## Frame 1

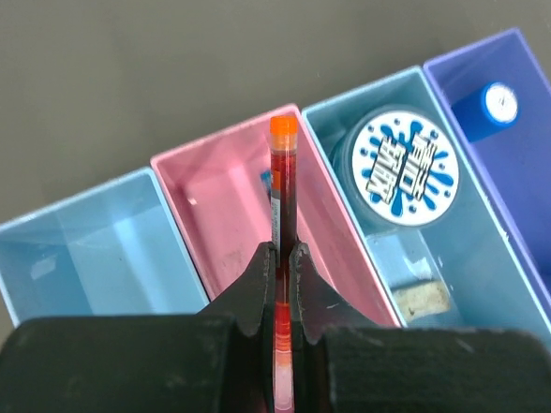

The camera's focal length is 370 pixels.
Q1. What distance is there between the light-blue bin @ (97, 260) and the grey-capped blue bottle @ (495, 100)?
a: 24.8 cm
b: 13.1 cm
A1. a: 24.8 cm

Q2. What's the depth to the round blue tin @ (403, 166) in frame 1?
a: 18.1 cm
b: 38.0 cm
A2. a: 18.1 cm

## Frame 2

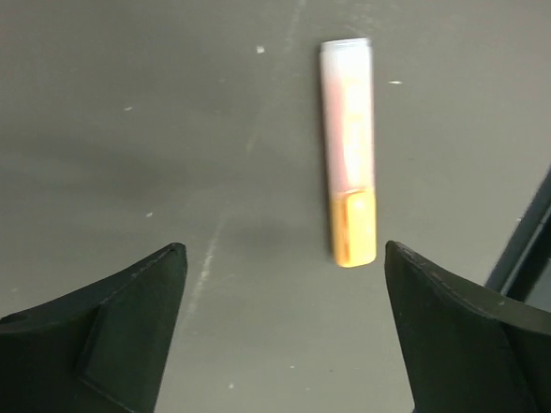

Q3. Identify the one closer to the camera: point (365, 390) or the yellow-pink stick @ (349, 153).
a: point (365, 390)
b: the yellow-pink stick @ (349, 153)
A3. b: the yellow-pink stick @ (349, 153)

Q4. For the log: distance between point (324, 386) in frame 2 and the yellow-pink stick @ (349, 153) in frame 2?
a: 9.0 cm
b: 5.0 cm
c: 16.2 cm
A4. c: 16.2 cm

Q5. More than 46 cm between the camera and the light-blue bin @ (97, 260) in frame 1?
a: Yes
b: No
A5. b: No

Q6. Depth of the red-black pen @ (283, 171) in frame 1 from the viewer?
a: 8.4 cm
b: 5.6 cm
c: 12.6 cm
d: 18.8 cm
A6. c: 12.6 cm

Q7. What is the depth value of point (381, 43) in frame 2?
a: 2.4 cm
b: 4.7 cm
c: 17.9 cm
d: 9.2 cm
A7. c: 17.9 cm

